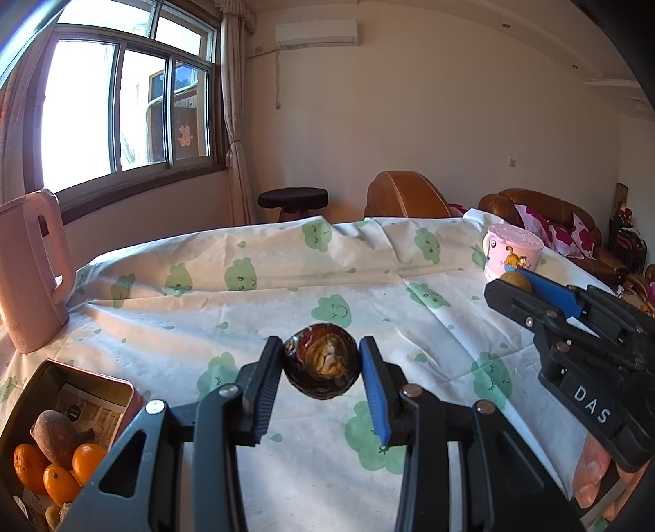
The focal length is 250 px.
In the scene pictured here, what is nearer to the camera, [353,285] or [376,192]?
[353,285]

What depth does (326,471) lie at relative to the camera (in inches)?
4.93

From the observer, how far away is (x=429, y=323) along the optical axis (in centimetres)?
25.2

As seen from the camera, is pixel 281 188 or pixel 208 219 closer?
pixel 208 219

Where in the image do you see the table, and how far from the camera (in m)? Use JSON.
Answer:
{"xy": [287, 287], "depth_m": 0.320}

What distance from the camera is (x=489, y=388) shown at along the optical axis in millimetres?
166

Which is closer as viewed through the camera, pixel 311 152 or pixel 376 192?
pixel 376 192

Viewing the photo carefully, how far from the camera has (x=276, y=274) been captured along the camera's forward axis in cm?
32.4

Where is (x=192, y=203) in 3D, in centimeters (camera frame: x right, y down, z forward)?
(-94.3, -56.5, 161.5)

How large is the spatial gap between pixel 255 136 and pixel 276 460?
2622mm

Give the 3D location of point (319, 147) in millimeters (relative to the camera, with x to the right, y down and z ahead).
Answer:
(-10, -1265, 2160)

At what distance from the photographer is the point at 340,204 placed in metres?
2.401

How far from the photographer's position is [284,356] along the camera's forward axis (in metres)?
0.110

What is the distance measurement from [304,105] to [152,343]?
8.070ft

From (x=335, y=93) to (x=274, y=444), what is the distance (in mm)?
2551

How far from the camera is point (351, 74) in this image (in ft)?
5.770

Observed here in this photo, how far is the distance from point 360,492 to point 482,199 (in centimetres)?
275.4

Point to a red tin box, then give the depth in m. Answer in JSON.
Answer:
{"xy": [123, 389], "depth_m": 0.126}

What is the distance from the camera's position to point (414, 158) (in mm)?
2081

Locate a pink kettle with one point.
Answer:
[31,270]
